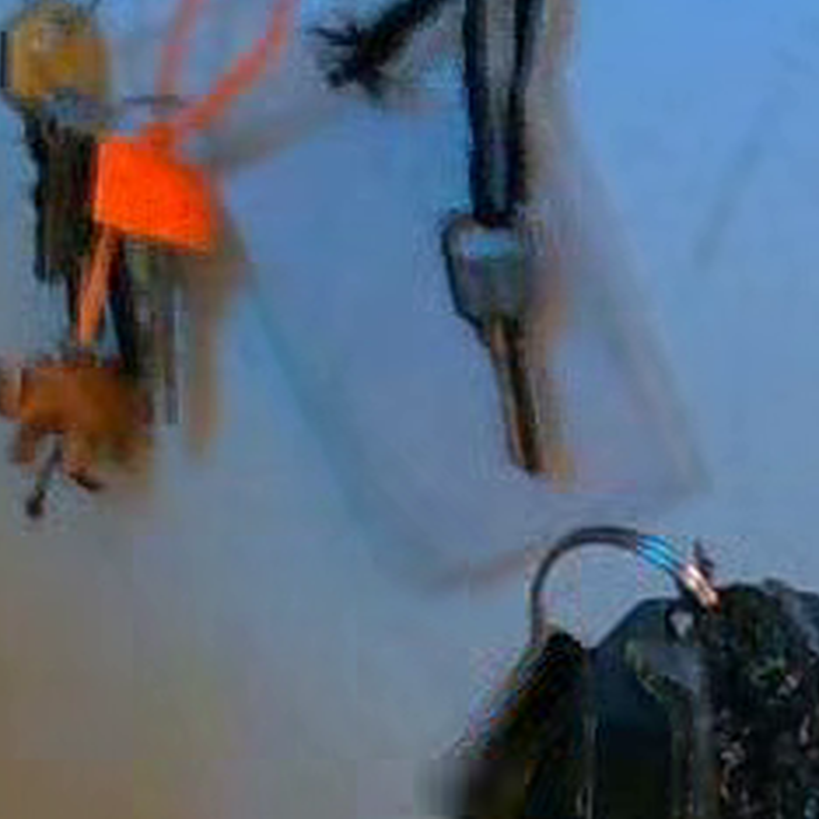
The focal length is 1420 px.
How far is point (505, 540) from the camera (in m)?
0.256
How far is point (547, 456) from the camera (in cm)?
24.9
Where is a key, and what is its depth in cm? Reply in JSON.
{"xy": [491, 260], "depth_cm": 23.5}
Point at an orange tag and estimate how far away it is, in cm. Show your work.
Location: (148, 197)
Edge pixels: (97, 177), (219, 207)
Size in pixels = sqrt((219 - 97)**2 + (207 - 177)**2) = 126 px
True size ~ 1.9 cm
Distance from the camera = focal length * true size / size in pixels = 1420 * 1.9 / 126 = 21.4 cm
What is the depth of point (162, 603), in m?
0.278
